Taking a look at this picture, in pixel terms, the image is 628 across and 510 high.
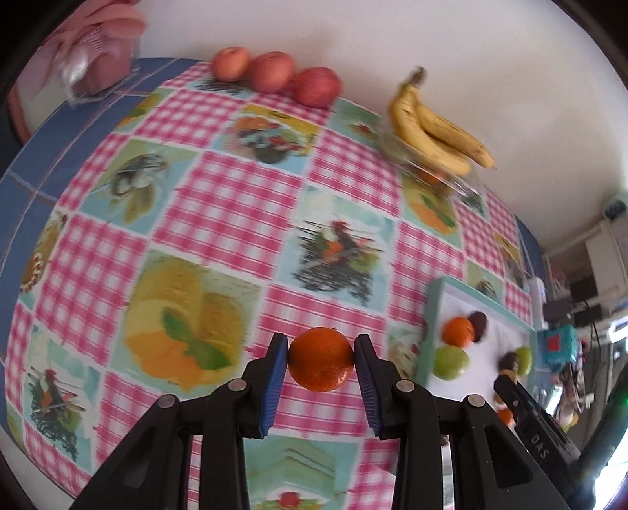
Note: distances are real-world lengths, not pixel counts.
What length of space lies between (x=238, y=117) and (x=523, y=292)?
1.837ft

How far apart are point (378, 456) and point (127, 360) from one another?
0.24m

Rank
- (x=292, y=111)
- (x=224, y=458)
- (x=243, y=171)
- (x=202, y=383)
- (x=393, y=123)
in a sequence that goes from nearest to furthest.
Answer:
1. (x=224, y=458)
2. (x=202, y=383)
3. (x=243, y=171)
4. (x=393, y=123)
5. (x=292, y=111)

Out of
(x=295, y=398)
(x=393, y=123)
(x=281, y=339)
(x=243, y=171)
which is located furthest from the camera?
(x=393, y=123)

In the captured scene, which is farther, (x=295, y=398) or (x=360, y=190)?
(x=360, y=190)

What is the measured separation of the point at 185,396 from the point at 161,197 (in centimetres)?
18.4

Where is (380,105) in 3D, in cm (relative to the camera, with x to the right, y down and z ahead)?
(11.3, -31.2, 34.8)

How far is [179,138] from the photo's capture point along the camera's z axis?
215 millimetres

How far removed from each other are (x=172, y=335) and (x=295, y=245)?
0.447 feet

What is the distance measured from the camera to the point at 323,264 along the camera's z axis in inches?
8.97

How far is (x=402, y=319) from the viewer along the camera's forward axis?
23.8cm

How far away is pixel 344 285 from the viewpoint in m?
0.23

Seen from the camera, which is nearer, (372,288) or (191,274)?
(191,274)

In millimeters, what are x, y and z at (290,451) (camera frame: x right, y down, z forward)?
(-23, 147, 162)

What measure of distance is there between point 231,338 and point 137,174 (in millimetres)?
203

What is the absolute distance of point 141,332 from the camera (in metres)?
0.15

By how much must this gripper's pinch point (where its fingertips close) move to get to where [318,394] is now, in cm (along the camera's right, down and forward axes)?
(0.1, 6.6, 5.7)

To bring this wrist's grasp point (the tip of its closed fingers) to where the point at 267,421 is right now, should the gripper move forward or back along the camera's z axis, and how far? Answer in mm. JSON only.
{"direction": "back", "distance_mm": 65}

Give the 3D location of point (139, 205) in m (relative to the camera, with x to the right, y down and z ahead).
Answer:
(-0.176, -0.070, 0.182)

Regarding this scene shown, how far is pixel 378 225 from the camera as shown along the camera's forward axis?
0.26m

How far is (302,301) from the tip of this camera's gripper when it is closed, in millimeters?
82

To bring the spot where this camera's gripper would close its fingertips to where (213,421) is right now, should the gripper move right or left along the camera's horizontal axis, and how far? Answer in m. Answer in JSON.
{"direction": "left", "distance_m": 0.030}

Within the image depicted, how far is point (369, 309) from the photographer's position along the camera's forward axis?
0.23 meters

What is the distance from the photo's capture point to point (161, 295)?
0.557ft

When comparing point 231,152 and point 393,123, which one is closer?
point 231,152

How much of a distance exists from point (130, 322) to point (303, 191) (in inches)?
8.24

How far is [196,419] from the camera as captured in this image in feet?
0.20
